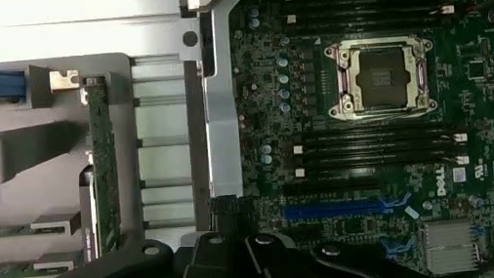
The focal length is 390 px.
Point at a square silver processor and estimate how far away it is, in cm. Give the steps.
Location: (382, 71)
Opposite edges: (338, 80), (425, 75)
Apparent size = √((425 - 338)² + (80 - 75)²) = 87 px
Real size ≈ 8.2 cm
Depth = focal length × real size / apparent size = 390 × 8.2 / 87 = 36.8 cm
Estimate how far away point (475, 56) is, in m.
0.358
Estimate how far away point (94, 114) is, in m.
0.294
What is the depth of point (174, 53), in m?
0.373
